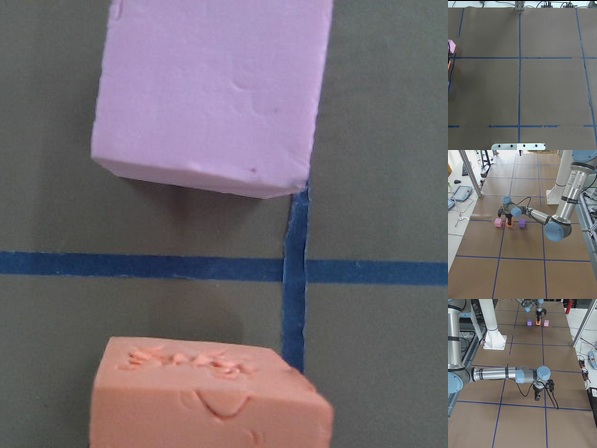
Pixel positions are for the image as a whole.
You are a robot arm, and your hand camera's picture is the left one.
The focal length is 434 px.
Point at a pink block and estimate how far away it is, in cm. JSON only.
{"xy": [211, 89], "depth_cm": 12.4}
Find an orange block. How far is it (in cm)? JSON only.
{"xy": [206, 398], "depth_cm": 11.4}
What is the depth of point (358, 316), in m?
0.181
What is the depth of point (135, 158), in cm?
12.6
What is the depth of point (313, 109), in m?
0.124
